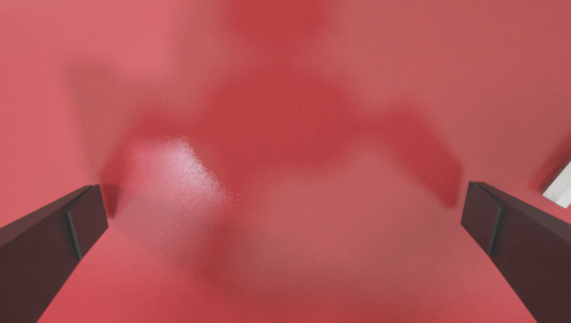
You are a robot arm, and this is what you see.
> Give me the range from the camera to the surface at <104, 148>.
Options: 4.9cm | 10.3cm | 45.4cm | 21.6cm
10.3cm
> For the surface at <337, 294> and the surface at <475, 32>, which is farther from the camera?
Options: the surface at <337, 294> | the surface at <475, 32>
the surface at <337, 294>
> what depth is the surface at <147, 21> at
Options: 9.1cm | 24.9cm | 15.0cm | 41.4cm
9.1cm
> So how far away from us is the surface at <458, 12> in this picture?
Options: 9.1cm | 18.9cm
9.1cm
> How far is the surface at <432, 144> from me, looking through this camera?
Options: 18.3cm | 10.4cm
10.4cm
> What's the z-distance of the surface at <553, 39> from the camera?
Options: 15.3cm | 9.4cm
9.4cm
> what is distance between the surface at <458, 12> and the surface at <104, 148>
Options: 22.3cm | 10.3cm
10.3cm
> Kindly provide the distance between the surface at <147, 21> and the surface at <432, 144>.
Options: 1.9cm | 5.2cm | 8.5cm | 3.1cm
8.5cm
